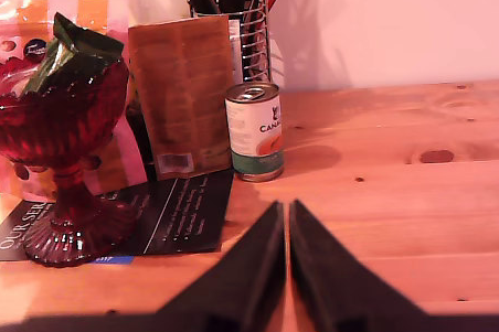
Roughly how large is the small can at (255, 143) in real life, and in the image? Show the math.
True span ≈ 10.6 cm
Endpoints: (251, 81), (258, 181)
Apparent span = √((258 - 251)² + (181 - 81)²) = 100 px
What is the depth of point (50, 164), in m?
0.380
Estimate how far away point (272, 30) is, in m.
0.722
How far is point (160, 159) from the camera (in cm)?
51.7
